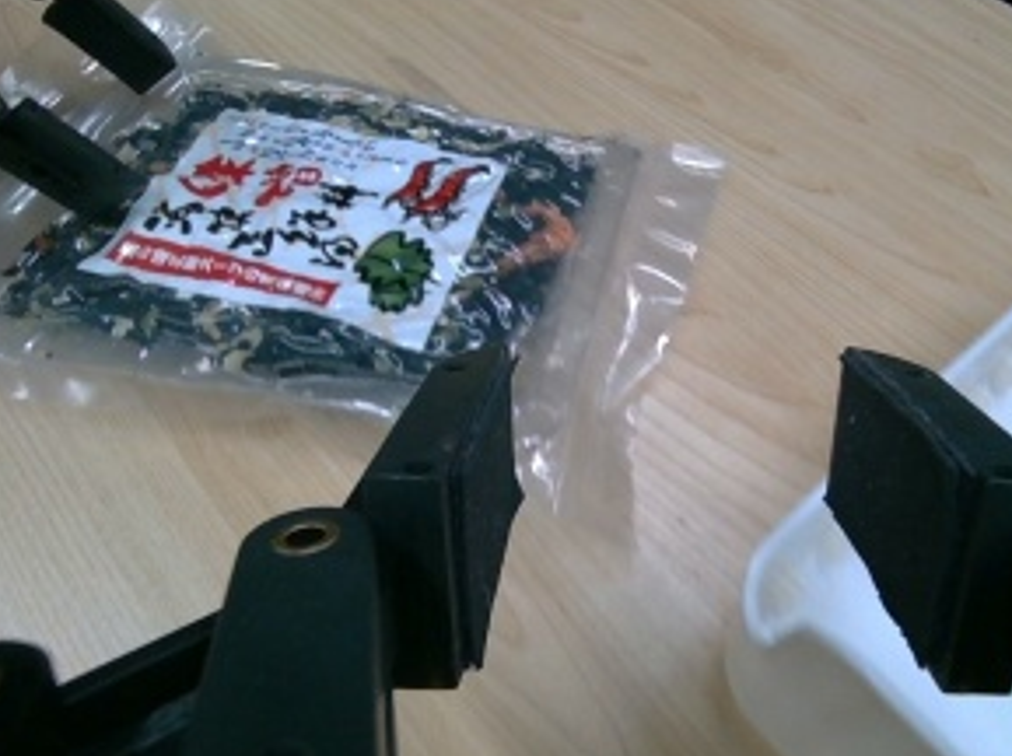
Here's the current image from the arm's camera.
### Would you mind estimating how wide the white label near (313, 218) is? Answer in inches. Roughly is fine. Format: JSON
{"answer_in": 5}

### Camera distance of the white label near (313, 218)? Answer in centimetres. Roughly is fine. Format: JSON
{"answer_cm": 26}

